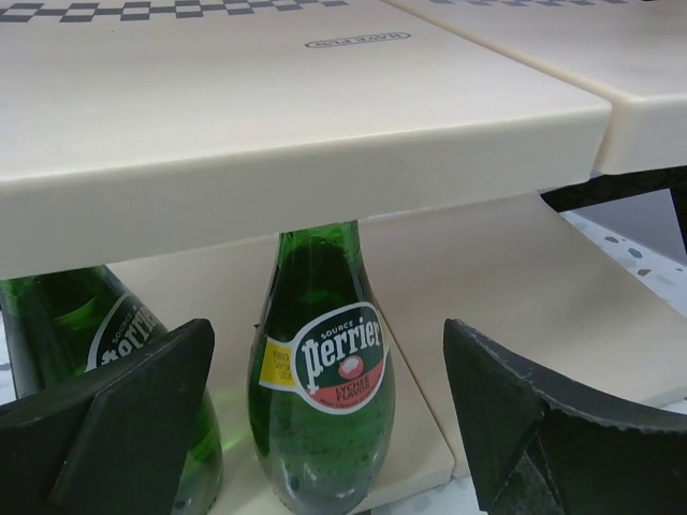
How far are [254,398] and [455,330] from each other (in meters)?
0.09

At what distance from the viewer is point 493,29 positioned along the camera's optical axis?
0.18m

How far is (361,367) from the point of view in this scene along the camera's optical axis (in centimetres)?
15.3

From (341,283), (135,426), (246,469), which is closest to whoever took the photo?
(135,426)

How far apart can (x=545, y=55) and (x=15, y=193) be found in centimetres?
16.0

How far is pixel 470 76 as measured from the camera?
0.12m

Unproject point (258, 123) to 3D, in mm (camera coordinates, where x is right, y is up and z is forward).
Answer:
(-21, 31, 93)

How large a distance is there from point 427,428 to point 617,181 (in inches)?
11.42

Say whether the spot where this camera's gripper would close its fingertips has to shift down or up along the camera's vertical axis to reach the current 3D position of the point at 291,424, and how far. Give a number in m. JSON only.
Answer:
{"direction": "down", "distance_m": 0.039}

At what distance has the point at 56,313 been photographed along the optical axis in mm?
128

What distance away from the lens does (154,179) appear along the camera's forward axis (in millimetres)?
80

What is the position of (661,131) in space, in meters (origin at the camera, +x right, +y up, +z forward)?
(0.087, 0.036, 0.115)

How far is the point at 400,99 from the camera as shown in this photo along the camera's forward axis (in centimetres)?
10.7

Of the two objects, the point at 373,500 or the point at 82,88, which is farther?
the point at 373,500

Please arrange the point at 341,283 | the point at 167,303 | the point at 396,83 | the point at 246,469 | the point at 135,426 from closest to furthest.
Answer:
the point at 135,426 → the point at 396,83 → the point at 341,283 → the point at 246,469 → the point at 167,303

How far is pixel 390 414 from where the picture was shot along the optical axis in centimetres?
18.1

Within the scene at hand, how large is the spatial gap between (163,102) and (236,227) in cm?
4.2

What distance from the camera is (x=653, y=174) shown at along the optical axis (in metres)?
0.35

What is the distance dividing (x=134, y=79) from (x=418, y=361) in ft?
0.79

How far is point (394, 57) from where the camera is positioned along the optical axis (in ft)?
0.46

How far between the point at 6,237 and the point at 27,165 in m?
0.01

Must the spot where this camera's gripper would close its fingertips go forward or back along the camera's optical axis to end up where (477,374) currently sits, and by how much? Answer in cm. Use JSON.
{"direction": "back", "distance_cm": 3.5}

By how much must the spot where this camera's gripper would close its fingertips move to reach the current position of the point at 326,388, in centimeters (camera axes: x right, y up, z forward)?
(0.0, -2.2, 0.2)

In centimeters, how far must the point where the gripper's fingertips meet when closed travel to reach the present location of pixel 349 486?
8.6

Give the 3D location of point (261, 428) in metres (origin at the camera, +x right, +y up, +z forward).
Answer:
(-0.037, -0.070, 0.174)

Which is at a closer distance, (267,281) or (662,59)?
(662,59)
